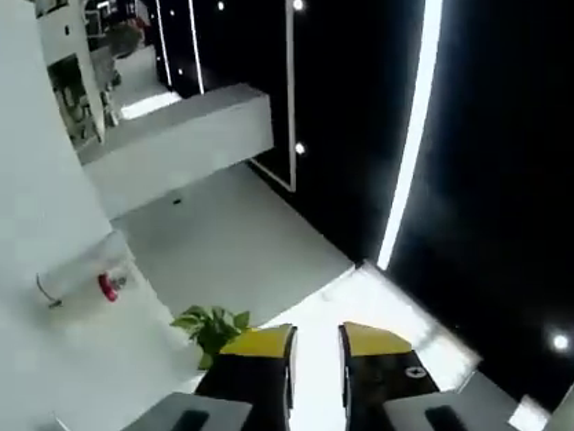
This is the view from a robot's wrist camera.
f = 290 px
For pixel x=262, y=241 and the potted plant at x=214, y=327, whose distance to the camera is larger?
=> pixel x=262, y=241
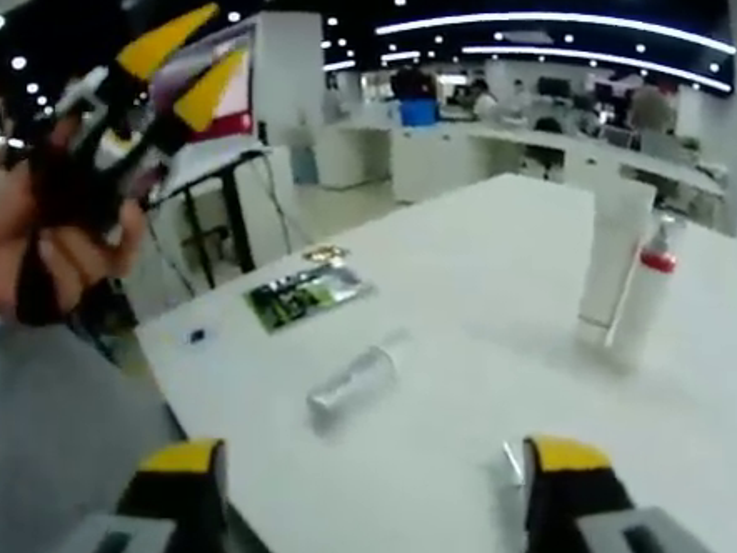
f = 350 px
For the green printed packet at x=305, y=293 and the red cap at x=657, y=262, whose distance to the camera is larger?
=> green printed packet
